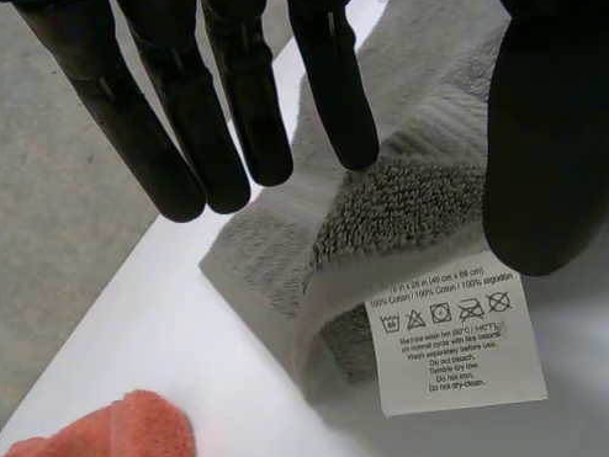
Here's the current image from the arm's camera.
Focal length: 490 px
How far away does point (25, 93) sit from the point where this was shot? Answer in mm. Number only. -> 519
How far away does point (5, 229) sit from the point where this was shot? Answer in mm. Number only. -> 526
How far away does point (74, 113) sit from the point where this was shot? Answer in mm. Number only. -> 545
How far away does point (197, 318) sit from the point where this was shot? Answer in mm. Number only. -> 346
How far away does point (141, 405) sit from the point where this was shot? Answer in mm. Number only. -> 266
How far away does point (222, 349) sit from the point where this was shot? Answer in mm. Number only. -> 298
